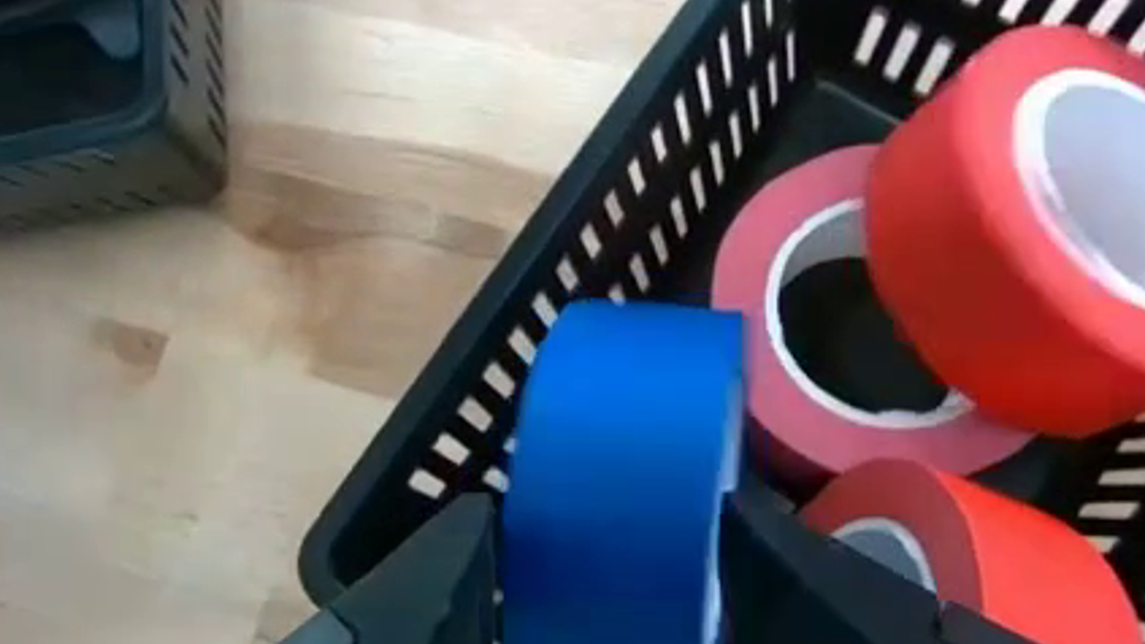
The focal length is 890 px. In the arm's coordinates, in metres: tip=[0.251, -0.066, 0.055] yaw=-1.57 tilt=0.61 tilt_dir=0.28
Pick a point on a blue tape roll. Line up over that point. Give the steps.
Blue tape roll: pixel (634, 396)
Where the gripper would land: (629, 543)
Offset right in the picture ≈ 0.001 m
Offset up in the picture ≈ 0.017 m
Picture right, in the arm's axes = (cos(yaw), sin(yaw)) = (cos(-1.57), sin(-1.57)) = (0.001, -1.000)
Picture up, in the arm's axes = (-sin(yaw), cos(yaw)) = (1.000, 0.001)
Move = offset right × picture right + offset up × picture up = 0.001 × (0.001, -1.000) + 0.017 × (1.000, 0.001) = (0.017, -0.001) m
Goal = tip + move = (0.251, -0.066) + (0.017, -0.001) = (0.268, -0.067) m
Distance to move = √(0.017² + (-0.001)²) = 0.017 m
Already lined up (within 0.02 m)? 0.017 < 0.02, so yes
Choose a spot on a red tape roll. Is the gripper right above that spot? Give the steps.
Red tape roll: pixel (797, 231)
Where the gripper would land: (629, 543)
Offset right in the picture ≈ 0.027 m
Offset up in the picture ≈ 0.058 m
Picture right, in the arm's axes = (cos(yaw), sin(yaw)) = (cos(-1.57), sin(-1.57)) = (0.001, -1.000)
Picture up, in the arm's axes = (-sin(yaw), cos(yaw)) = (1.000, 0.001)
Move = offset right × picture right + offset up × picture up = 0.027 × (0.001, -1.000) + 0.058 × (1.000, 0.001) = (0.058, -0.027) m
Goal = tip + move = (0.251, -0.066) + (0.058, -0.027) = (0.309, -0.093) m
Distance to move = √(0.058² + (-0.027)²) = 0.064 m
Lined up (within 0.02 m)? 0.064 ≥ 0.02, so no
